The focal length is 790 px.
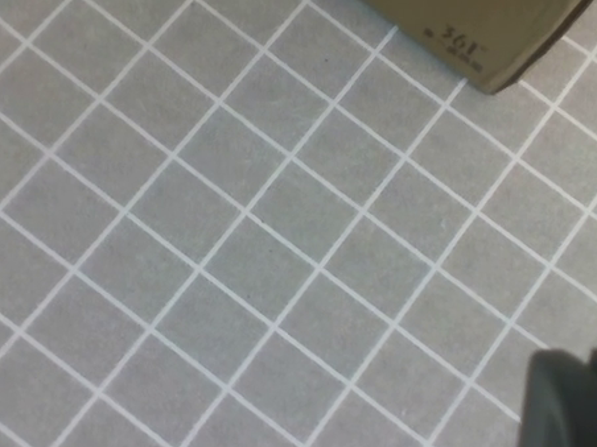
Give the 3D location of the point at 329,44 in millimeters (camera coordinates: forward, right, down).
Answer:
(446, 17, -99)

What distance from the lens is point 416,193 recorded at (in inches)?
16.92

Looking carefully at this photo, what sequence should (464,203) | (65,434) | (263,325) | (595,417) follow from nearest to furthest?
(595,417) < (65,434) < (263,325) < (464,203)

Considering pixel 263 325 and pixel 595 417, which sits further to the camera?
pixel 263 325

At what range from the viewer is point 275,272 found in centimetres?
40.7

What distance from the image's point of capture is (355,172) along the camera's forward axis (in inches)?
16.85

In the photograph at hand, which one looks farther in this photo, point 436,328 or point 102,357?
point 436,328

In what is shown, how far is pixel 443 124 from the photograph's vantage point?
443 millimetres

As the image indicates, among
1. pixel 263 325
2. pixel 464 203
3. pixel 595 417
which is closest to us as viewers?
pixel 595 417

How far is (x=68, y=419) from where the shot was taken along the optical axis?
373 mm

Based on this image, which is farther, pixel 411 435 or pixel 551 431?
pixel 411 435

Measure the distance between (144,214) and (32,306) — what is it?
7.1 centimetres

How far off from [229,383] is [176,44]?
0.184 m

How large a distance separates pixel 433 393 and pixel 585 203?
13.7 cm

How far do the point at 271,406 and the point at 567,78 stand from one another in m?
0.250

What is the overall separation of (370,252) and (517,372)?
0.097 metres

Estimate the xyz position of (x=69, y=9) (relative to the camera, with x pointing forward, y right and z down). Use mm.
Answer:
(428, -122, -114)

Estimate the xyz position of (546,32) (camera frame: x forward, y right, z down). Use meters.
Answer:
(0.383, 0.116, -0.089)

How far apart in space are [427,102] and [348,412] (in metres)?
0.176

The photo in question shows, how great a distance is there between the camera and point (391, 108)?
1.447 feet

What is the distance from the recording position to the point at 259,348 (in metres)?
0.395

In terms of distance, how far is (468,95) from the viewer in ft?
1.479

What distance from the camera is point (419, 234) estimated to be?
1.391 ft
